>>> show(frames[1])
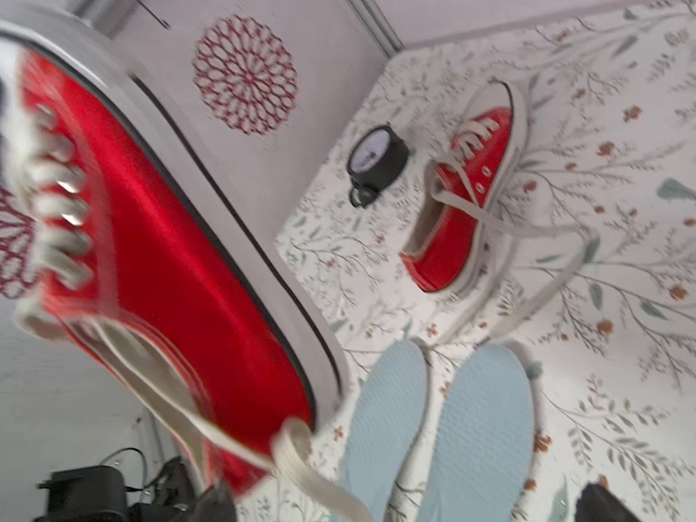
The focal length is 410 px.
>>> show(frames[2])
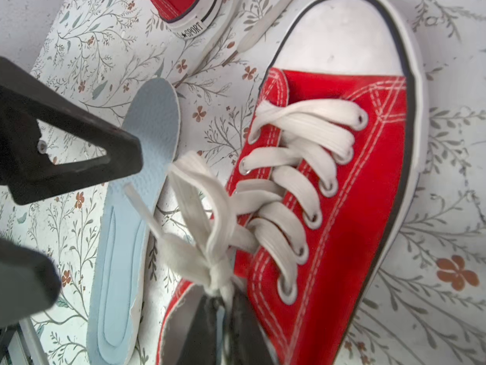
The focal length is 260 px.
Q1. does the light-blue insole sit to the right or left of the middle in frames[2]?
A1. left

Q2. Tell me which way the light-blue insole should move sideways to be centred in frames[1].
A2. left

